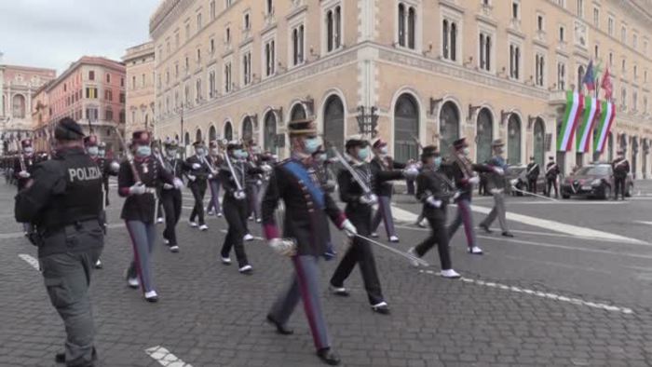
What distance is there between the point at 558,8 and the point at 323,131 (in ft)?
73.4

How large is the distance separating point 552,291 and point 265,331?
3.61 m

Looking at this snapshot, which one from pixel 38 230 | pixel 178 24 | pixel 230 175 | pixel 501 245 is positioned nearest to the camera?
pixel 38 230

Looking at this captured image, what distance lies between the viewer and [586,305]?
19.9 feet

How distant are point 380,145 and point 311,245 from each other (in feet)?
17.3

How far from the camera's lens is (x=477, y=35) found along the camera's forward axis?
1309 inches

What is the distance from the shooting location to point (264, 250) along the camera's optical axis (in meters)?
9.37

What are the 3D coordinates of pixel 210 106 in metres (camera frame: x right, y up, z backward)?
(-9.13, 6.10, -44.50)

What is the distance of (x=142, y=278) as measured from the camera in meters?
6.14

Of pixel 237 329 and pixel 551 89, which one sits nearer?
pixel 237 329

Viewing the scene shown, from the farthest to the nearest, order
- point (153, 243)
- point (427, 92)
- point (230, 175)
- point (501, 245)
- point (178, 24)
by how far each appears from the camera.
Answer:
point (178, 24) > point (427, 92) > point (501, 245) > point (230, 175) > point (153, 243)

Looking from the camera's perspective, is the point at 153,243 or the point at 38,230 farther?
the point at 153,243

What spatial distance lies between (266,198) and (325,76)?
25.9 metres

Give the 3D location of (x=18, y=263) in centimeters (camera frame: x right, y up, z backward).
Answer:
(-451, -117, -821)

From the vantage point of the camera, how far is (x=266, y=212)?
14.7 feet

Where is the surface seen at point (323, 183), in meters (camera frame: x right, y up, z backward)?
(-0.02, 0.00, -4.82)

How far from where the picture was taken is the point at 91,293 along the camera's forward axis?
6387 mm

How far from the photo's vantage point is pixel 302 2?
104 ft

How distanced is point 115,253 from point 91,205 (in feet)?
17.7

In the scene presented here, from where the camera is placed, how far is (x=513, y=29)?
119 feet

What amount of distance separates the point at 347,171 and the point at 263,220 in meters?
2.46

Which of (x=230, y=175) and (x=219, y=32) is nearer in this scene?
(x=230, y=175)

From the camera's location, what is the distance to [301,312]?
5.69 meters
